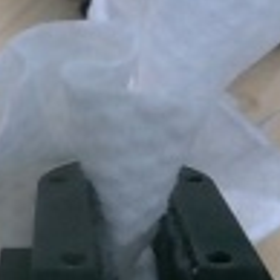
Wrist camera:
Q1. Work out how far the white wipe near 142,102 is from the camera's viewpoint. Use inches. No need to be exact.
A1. It's about 3 inches away.

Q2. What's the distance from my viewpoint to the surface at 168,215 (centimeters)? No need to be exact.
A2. Somewhere near 9 centimeters.

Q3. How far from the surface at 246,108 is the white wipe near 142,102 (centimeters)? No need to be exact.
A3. It comes to 9 centimeters.

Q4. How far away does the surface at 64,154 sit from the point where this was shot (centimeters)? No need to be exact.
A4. The depth is 9 centimeters.

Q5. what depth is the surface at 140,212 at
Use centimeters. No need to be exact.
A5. It's roughly 9 centimeters from the lens.

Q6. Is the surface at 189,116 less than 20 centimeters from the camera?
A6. yes

